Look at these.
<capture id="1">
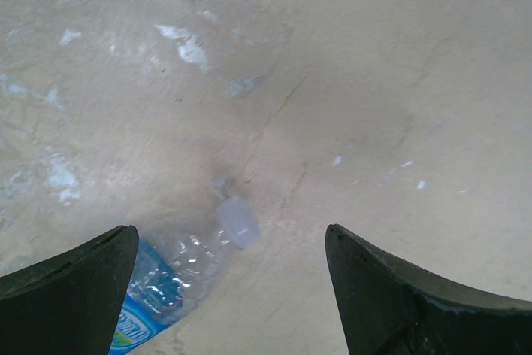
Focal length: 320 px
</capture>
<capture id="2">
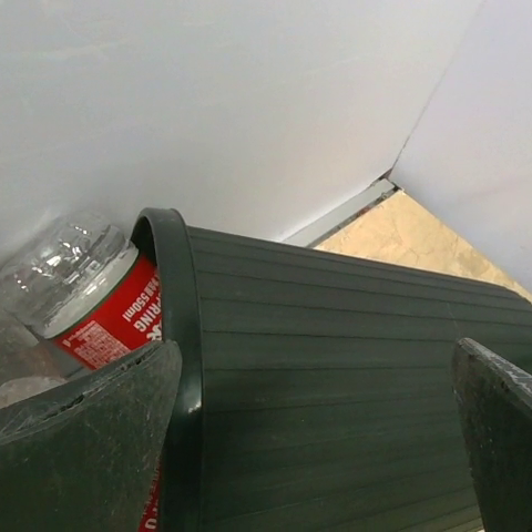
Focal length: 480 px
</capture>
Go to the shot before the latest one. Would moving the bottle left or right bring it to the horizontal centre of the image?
Right.

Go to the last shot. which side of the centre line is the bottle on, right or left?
Left.

